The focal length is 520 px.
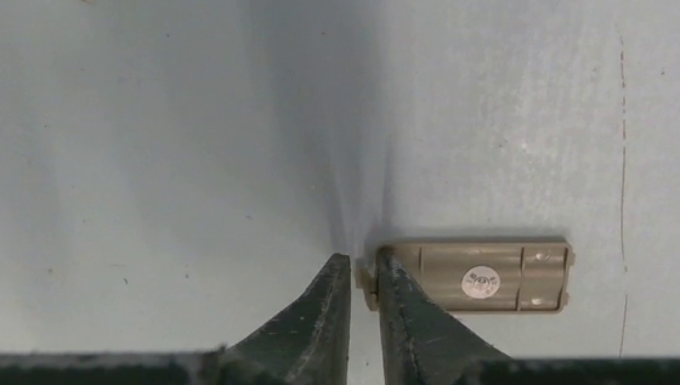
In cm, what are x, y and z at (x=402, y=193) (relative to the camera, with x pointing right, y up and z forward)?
(1.8, 0.0, 14.5)

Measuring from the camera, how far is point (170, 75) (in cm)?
13.8

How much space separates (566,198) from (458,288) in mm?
40

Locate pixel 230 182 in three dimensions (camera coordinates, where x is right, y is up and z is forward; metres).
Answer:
(-0.030, 0.003, 0.148)

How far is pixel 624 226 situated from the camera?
0.470 feet

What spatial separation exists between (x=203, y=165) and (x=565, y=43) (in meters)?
0.100

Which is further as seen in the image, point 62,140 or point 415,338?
point 62,140

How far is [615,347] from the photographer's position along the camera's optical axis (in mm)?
158

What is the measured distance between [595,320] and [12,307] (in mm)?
184

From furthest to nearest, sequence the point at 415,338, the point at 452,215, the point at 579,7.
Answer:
the point at 452,215 → the point at 579,7 → the point at 415,338

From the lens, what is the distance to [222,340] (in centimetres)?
16.8

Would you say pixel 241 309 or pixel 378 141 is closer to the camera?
pixel 378 141

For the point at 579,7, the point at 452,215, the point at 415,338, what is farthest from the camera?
the point at 452,215

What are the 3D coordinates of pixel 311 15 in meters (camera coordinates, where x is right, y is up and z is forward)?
(-0.007, 0.043, 0.130)

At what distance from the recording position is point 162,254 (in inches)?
6.23

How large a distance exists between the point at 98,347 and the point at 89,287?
0.076 ft

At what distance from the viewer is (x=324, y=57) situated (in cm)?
13.3

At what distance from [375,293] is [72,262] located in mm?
93

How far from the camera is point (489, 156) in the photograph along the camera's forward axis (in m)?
0.139

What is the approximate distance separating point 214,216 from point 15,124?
59mm

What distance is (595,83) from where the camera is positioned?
13.0 cm

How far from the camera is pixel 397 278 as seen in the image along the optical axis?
0.119 meters

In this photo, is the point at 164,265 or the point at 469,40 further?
the point at 164,265
